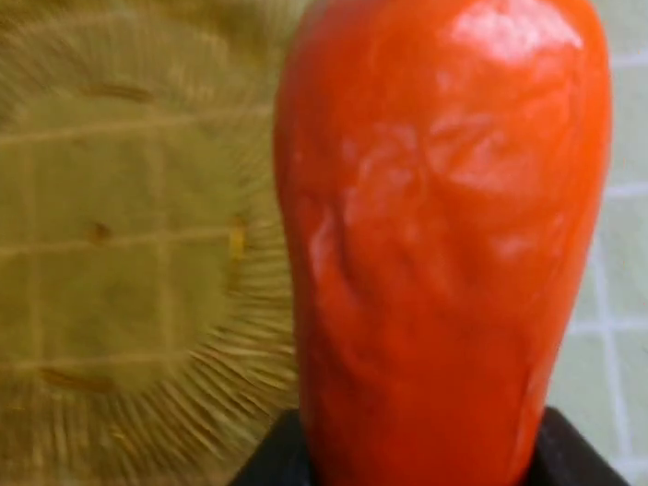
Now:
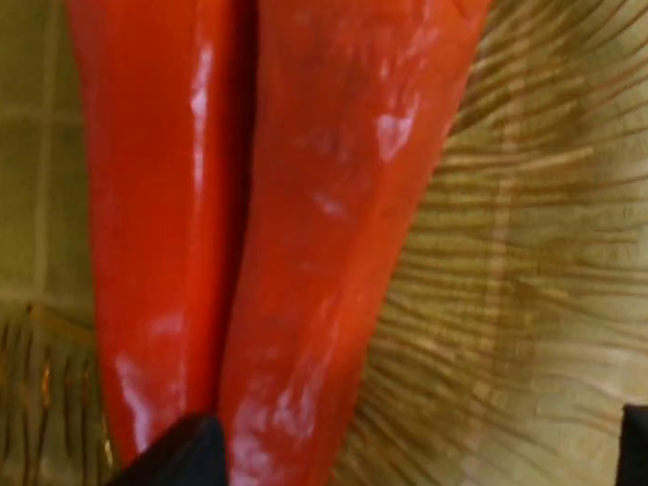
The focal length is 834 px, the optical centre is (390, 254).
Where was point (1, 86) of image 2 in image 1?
[3, 234]
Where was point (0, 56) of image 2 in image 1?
[2, 218]
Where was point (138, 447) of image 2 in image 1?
on the gripper
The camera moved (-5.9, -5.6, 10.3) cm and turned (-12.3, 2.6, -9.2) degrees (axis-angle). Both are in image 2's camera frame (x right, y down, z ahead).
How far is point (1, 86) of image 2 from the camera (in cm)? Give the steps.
In image 1: (3, 234)
Lens distortion: small
With the camera's turn undone = (3, 234) rotated by (12.3, -2.6, 9.2) degrees = (-36, -20)
Parallax in y = -20 - 86 = -106 px
Pixels from centre = -20 - 254 = -274 px
Depth = (focal length × move down - pixels from centre × move ahead) / parallax = (834 × (-5.6) - (-274) × 10.3) / (-106) = (-4670.4 - (-2822.2)) / (-106) = -1848.2 / (-106) = 17.4 cm
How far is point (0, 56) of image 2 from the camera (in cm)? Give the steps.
In image 1: (2, 218)
Lens distortion: small
With the camera's turn undone = (2, 218) rotated by (12.3, -2.6, 9.2) degrees = (-36, -38)
Parallax in y = -38 - 56 = -94 px
Pixels from centre = -38 - 254 = -292 px
Depth = (focal length × move down - pixels from centre × move ahead) / parallax = (834 × (-5.6) - (-292) × 10.3) / (-94) = (-4670.4 - (-3007.6)) / (-94) = -1662.8 / (-94) = 17.7 cm
